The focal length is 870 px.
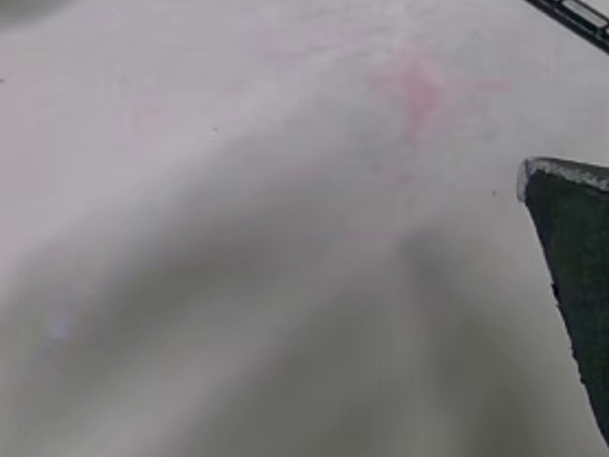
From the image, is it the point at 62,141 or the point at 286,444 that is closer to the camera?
the point at 286,444

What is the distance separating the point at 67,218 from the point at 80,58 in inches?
1.85

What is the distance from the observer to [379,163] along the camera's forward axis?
7.16 inches

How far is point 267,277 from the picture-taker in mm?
166

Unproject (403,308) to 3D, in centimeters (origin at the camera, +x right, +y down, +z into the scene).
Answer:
(1.7, 1.4, 16.2)

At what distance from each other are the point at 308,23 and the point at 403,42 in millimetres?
22

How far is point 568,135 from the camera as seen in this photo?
0.612ft

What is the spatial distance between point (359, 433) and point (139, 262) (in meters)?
0.051

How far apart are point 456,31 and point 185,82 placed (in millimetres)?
63

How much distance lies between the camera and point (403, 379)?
0.154 metres

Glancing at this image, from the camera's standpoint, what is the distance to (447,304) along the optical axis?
16.3 centimetres

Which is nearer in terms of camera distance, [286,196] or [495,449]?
[495,449]

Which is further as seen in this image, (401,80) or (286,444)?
(401,80)

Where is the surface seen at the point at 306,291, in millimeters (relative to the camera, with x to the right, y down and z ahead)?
(0, 11, 164)

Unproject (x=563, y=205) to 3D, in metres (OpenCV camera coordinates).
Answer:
(0.028, -0.003, 0.102)

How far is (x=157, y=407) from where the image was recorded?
15.0 centimetres

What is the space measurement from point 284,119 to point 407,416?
2.73 inches

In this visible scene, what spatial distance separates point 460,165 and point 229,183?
0.046m

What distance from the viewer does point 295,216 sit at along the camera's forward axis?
17.4 centimetres

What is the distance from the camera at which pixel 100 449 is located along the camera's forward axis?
0.146 metres

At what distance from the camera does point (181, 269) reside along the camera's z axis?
0.166 meters
